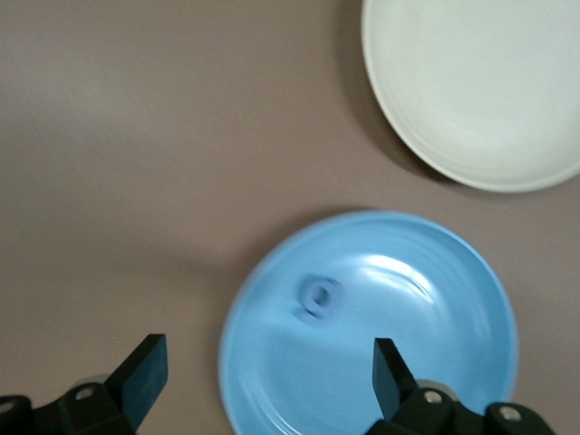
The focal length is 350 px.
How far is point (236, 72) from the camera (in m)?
0.229
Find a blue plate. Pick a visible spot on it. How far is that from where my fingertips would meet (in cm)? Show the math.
Where the fingertips would meet: at (270, 354), depth ≈ 16.4 cm
Blue plate: at (361, 276), depth ≈ 24.4 cm
Ahead = object depth - fingertip depth = 24.4 - 16.4 = 8.0 cm
Right of the fingertips ≈ 5.8 cm
Down from the fingertips ≈ -2.4 cm
Straight-line distance = √(ahead² + right² + down²) = √(8.0² + 5.8² + (-2.4)²) = 10.2 cm
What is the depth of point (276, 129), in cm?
23.5
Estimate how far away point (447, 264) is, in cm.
23.9
